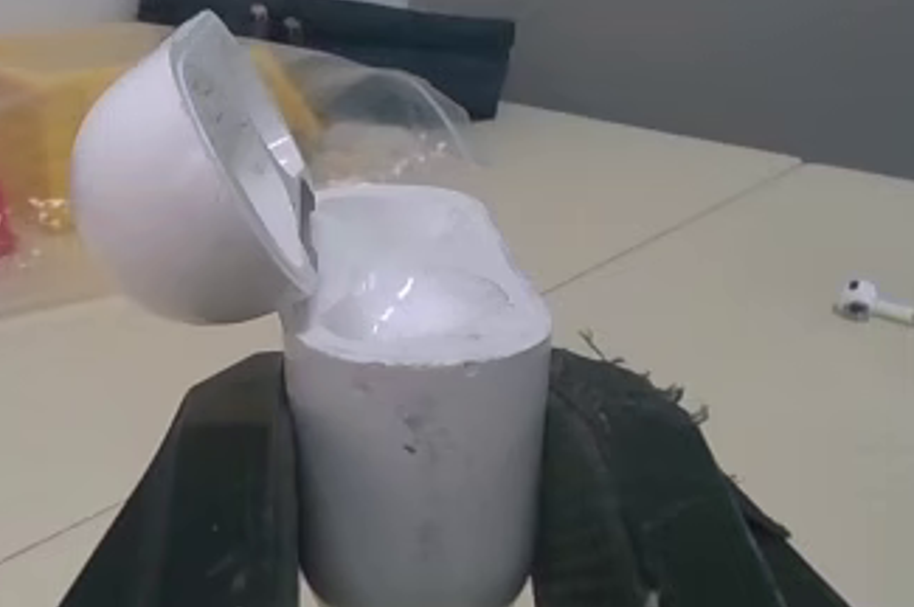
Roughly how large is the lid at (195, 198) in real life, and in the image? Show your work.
True size ≈ 2.0 cm
Endpoints: (125, 73), (259, 313)
Size in the image = √((259 - 125)² + (313 - 73)²) = 275 px
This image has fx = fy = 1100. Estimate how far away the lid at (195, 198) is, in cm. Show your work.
Depth = focal length · true size / size in the image = 1100 · 2.0 / 275 = 8.0 cm
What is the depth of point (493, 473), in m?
0.078
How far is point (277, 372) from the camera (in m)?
0.087
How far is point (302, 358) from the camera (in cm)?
7.9
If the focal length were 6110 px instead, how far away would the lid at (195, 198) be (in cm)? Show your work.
Depth = focal length · true size / size in the image = 6110 · 2.0 / 275 = 44.4 cm
